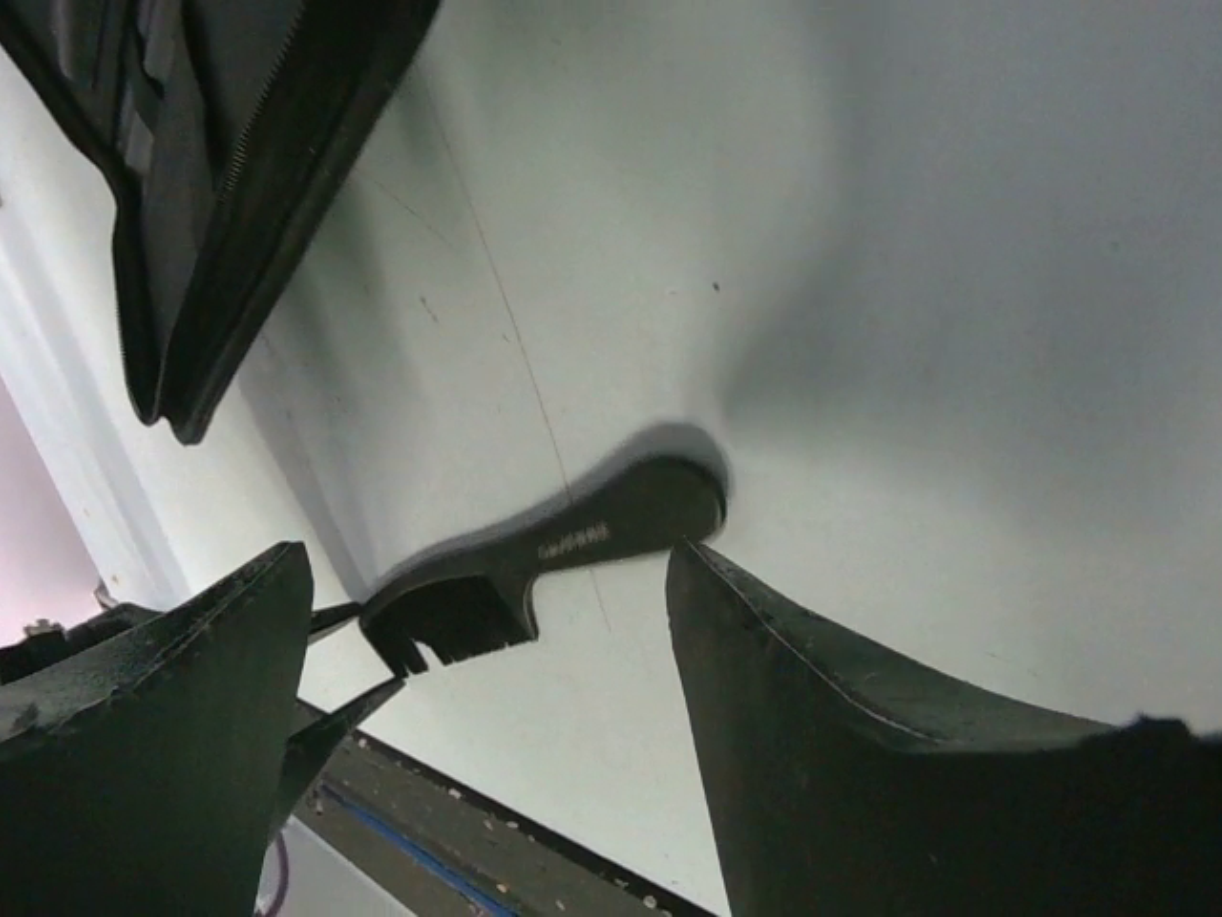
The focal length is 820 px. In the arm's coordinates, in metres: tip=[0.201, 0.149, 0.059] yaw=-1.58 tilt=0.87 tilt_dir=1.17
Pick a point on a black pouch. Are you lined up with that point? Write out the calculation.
Black pouch: pixel (218, 96)
Spot straight below the gripper: (643, 465)
Offset right in the image ≈ -0.126 m
Offset up in the image ≈ 0.060 m
Image right, in the arm's axes = (cos(yaw), sin(yaw)) = (cos(-1.58), sin(-1.58)) = (-0.009, -1.000)
Image up, in the arm's axes = (-sin(yaw), cos(yaw)) = (1.000, -0.009)
Move = offset right * image right + offset up * image up = -0.126 * (-0.009, -1.000) + 0.060 * (1.000, -0.009) = (0.061, 0.125) m
Goal = tip + move = (0.201, 0.149) + (0.061, 0.125) = (0.262, 0.274) m
Length of the move = sqrt(0.061^2 + 0.125^2) = 0.139 m
Lined up (within 0.02 m)? 0.139 >= 0.02, so no
